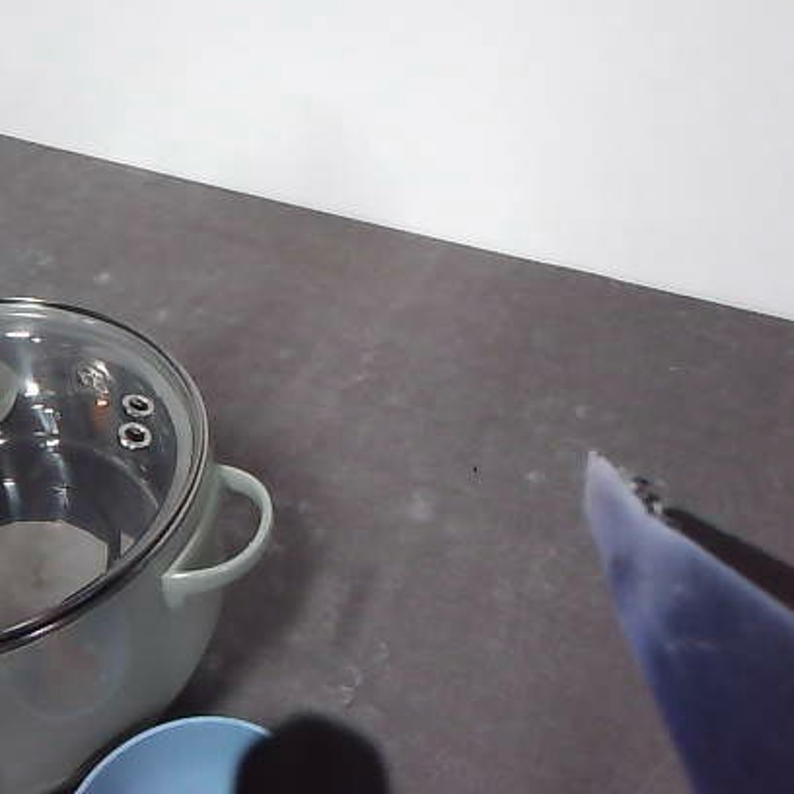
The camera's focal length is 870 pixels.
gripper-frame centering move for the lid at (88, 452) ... left: 12 cm, down: 18 cm
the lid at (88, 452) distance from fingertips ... 39 cm
